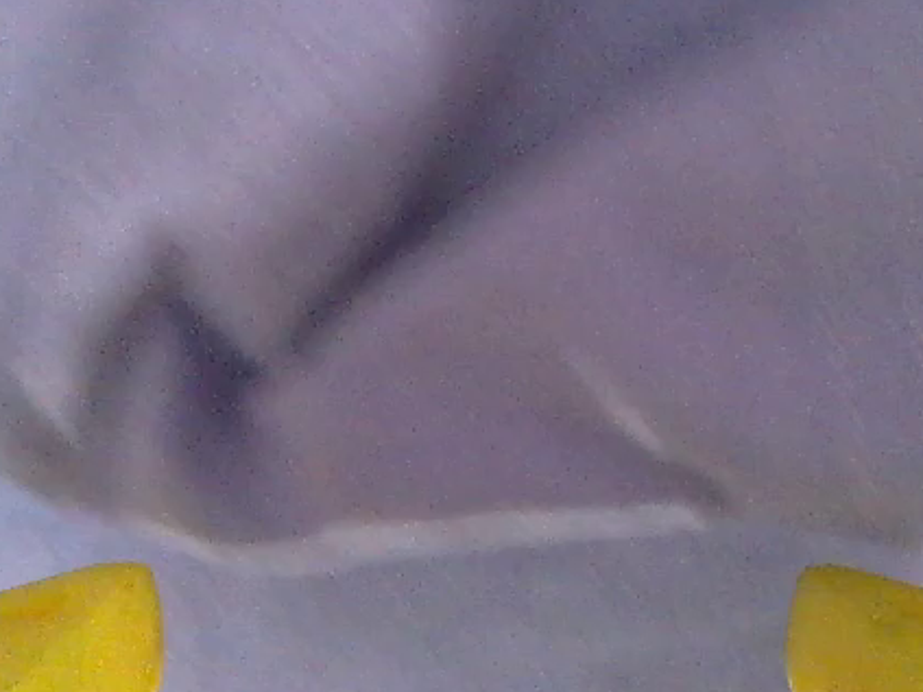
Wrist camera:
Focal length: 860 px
What left/right and up/down correction puts the T-shirt at (x=487, y=269) dead ahead of the jaws (centimeters)? Reply in plain English.
0.1 centimetres right and 3.1 centimetres up to line up with the T-shirt at (x=487, y=269).
Going 1 centimetre along the direction the fingers point: short of the T-shirt at (x=487, y=269) still? (yes/no)
Yes
